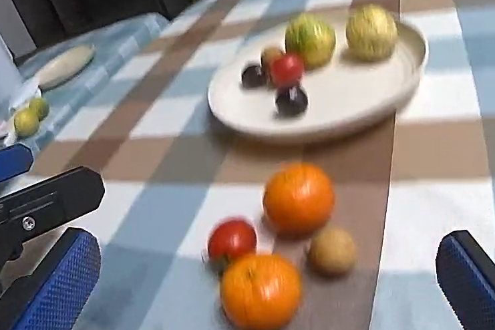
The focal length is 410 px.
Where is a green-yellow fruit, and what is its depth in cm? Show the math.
Location: (310, 41)
Edge pixels: (290, 20), (331, 59)
Apparent size = √((331 - 290)² + (59 - 20)²) = 57 px
True size ≈ 5.4 cm
Depth = focal length · true size / apparent size = 410 · 5.4 / 57 = 38.8 cm
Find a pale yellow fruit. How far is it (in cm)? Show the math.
Location: (371, 34)
Edge pixels: (368, 4), (375, 62)
Apparent size = √((375 - 368)² + (62 - 4)²) = 58 px
True size ≈ 5.5 cm
Depth = focal length · true size / apparent size = 410 · 5.5 / 58 = 38.9 cm
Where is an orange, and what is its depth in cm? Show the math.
Location: (298, 198)
Edge pixels: (262, 201), (335, 201)
Apparent size = 335 - 262 = 73 px
True size ≈ 4.2 cm
Depth = focal length · true size / apparent size = 410 · 4.2 / 73 = 23.6 cm
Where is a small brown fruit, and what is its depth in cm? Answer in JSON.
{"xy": [270, 57], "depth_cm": 40.1}
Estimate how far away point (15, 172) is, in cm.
22.2
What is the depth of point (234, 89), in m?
0.40
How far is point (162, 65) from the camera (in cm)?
54.2
